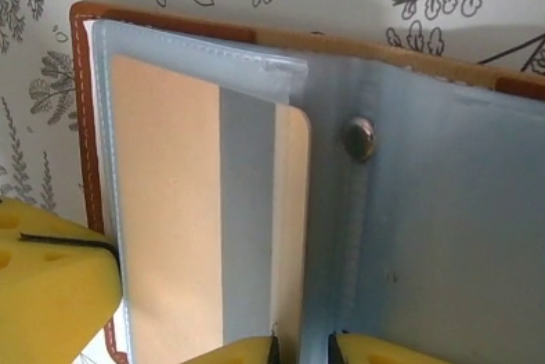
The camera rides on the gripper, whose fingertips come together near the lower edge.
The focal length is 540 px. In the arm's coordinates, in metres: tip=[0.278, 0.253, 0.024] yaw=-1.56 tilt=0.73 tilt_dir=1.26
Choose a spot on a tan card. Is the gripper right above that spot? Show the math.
Tan card: at (163, 223)
Spot straight below the gripper: (305, 359)
Gap right in the picture ≈ -0.035 m
Gap up in the picture ≈ 0.017 m
Picture right, in the arm's axes = (cos(yaw), sin(yaw)) = (cos(-1.56), sin(-1.56)) = (0.011, -1.000)
Picture up, in the arm's axes = (-sin(yaw), cos(yaw)) = (1.000, 0.011)
Move = gap right * picture right + gap up * picture up = -0.035 * (0.011, -1.000) + 0.017 * (1.000, 0.011) = (0.017, 0.035) m
Target = tip + move = (0.278, 0.253) + (0.017, 0.035) = (0.295, 0.288) m
Distance to move = sqrt(0.017^2 + 0.035^2) = 0.039 m
Lined up (within 0.02 m)? 0.039 >= 0.02, so no
